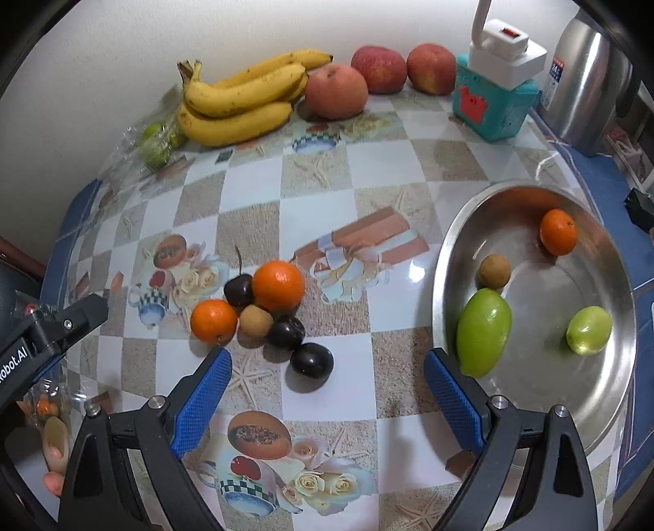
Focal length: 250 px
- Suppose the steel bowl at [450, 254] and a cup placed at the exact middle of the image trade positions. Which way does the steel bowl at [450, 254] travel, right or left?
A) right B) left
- B) left
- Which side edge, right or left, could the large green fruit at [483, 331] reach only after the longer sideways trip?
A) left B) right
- A) left
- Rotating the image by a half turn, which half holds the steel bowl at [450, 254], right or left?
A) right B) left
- B) left
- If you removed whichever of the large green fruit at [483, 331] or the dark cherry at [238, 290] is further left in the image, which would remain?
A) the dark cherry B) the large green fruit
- B) the large green fruit
